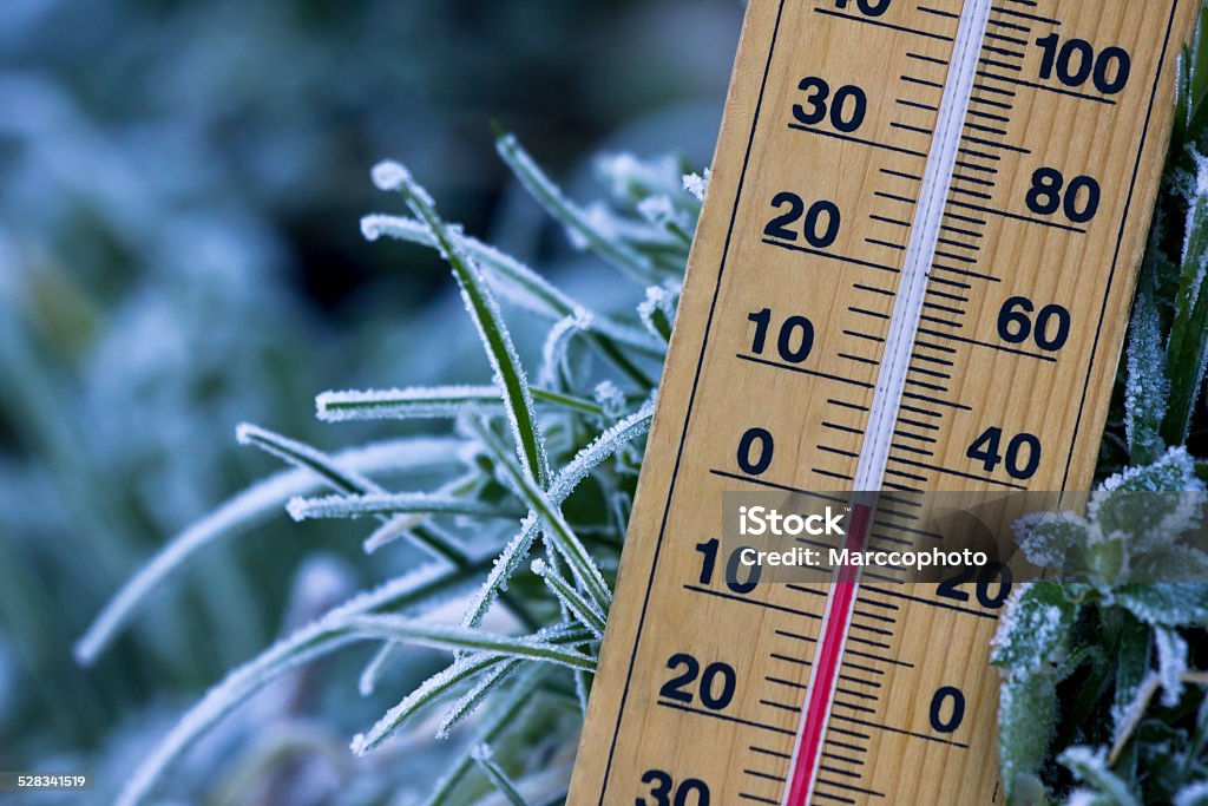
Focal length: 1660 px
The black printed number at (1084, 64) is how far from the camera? 14.5 cm
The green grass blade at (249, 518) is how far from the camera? 16.9 cm
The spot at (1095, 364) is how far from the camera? 14.2 cm
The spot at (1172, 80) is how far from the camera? 14.4 cm
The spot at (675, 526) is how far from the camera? 14.4 cm
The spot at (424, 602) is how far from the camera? 16.0 cm
